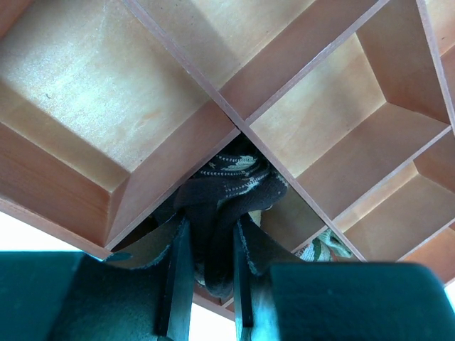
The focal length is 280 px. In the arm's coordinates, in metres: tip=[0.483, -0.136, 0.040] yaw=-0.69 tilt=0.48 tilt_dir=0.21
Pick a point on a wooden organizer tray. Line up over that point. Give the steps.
Wooden organizer tray: at (72, 93)
Going straight down, the gripper lands at: (202, 177)
Gap right in the image: about -0.061 m
Gap up in the image: about 0.057 m
Image right, in the arm's axes = (cos(yaw), sin(yaw)) = (cos(-0.69), sin(-0.69)) = (0.771, -0.637)
Image up, in the arm's axes = (-sin(yaw), cos(yaw)) = (0.637, 0.771)
Move = gap right * image right + gap up * image up = -0.061 * (0.771, -0.637) + 0.057 * (0.637, 0.771) = (-0.011, 0.083) m
Target = tip + move = (0.483, -0.136) + (-0.011, 0.083) = (0.472, -0.053) m
Length of the move = sqrt((-0.011)^2 + 0.083^2) = 0.084 m
Lined up before moving (within 0.02 m)? 0.084 >= 0.02, so no
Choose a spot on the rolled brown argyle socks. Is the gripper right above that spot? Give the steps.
Rolled brown argyle socks: at (231, 181)
Going straight down, the gripper lands at: (202, 177)
Gap right in the image: about 0.004 m
Gap up in the image: about 0.024 m
Image right, in the arm's axes = (cos(yaw), sin(yaw)) = (cos(-0.69), sin(-0.69)) = (0.771, -0.637)
Image up, in the arm's axes = (-sin(yaw), cos(yaw)) = (0.637, 0.771)
Move = gap right * image right + gap up * image up = 0.004 * (0.771, -0.637) + 0.024 * (0.637, 0.771) = (0.018, 0.016) m
Target = tip + move = (0.483, -0.136) + (0.018, 0.016) = (0.501, -0.120) m
Length of the move = sqrt(0.018^2 + 0.016^2) = 0.024 m
Lined up (within 0.02 m)? 0.024 >= 0.02, so no
